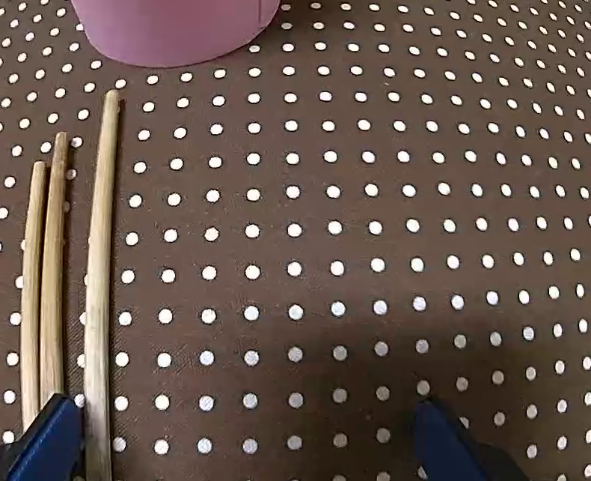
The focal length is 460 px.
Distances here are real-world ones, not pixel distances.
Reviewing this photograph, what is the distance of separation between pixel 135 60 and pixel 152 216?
5.8 centimetres

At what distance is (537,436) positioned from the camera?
0.358 ft

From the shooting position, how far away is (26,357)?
0.11m

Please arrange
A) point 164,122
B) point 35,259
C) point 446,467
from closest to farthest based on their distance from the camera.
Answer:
1. point 446,467
2. point 35,259
3. point 164,122

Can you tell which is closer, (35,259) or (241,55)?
(35,259)

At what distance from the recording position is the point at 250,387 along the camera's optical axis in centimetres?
11.0

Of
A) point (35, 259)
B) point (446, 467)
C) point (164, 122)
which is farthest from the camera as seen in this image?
point (164, 122)

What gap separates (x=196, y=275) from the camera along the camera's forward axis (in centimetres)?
11.9

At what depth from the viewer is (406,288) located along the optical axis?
0.400ft

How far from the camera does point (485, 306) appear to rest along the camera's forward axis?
0.12m

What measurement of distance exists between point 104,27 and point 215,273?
0.286 ft

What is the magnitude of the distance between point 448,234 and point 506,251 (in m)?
0.02

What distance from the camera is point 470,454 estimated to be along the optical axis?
0.08 metres

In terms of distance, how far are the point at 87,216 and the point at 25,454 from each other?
0.232 feet

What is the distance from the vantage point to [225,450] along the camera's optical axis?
104 mm

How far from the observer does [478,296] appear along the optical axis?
122 mm

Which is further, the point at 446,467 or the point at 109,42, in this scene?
the point at 109,42

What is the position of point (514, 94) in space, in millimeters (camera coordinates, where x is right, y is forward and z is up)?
(81, 150, 54)

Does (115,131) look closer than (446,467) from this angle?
No

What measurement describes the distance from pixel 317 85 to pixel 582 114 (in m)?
0.11

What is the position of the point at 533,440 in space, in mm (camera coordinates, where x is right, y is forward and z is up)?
(69, 109, -54)

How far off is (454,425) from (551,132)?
11.2cm

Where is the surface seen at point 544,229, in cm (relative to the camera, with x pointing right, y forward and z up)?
(7.9, 13.2, 0.5)
